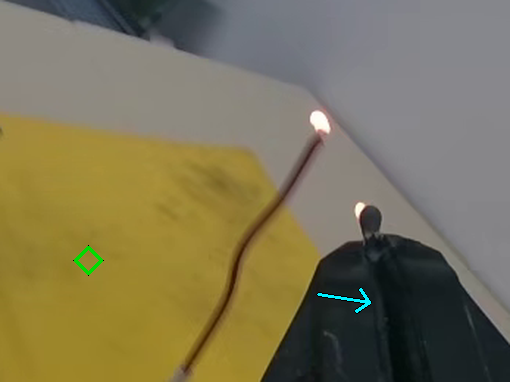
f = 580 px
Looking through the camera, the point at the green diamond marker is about 36.8 cm away.
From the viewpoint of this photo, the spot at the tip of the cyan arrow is 7.3 cm away.
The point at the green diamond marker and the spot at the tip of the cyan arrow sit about 31.8 cm from each other.
